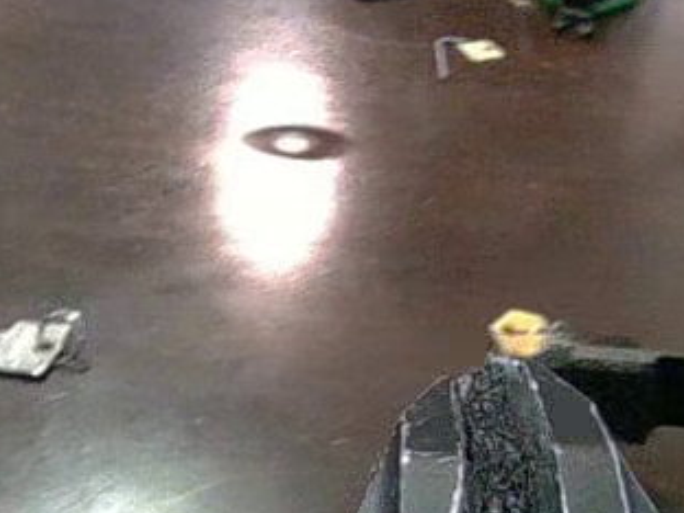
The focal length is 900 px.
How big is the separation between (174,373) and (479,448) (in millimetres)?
231

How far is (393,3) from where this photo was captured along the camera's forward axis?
591 millimetres

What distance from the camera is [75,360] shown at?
0.31 m

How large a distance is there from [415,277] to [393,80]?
178 millimetres

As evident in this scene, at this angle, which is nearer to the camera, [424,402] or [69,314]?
[424,402]

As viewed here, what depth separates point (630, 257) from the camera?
0.38m

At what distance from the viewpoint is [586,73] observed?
20.89 inches

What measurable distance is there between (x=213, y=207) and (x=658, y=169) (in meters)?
0.22

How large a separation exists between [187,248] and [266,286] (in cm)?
3.9

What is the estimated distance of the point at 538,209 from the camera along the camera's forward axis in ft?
1.33

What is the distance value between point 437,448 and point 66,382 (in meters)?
0.24

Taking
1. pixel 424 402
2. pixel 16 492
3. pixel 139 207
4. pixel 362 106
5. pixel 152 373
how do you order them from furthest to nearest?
pixel 362 106 > pixel 139 207 > pixel 152 373 > pixel 16 492 > pixel 424 402

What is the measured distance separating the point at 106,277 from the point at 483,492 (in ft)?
0.93

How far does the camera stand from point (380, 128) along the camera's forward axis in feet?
1.50

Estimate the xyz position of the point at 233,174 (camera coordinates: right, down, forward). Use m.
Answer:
(-0.049, -0.037, 0.410)

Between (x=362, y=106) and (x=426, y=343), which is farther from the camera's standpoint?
(x=362, y=106)

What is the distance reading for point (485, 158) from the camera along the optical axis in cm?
44.0

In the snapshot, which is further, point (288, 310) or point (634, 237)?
point (634, 237)

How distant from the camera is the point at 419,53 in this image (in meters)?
0.53

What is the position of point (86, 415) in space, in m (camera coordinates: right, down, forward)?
(-0.082, 0.052, 0.289)

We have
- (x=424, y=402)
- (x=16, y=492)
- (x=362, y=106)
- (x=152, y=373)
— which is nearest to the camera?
(x=424, y=402)

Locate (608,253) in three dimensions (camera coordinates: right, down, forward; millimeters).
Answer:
(116, -1, 382)

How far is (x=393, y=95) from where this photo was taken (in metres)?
0.49
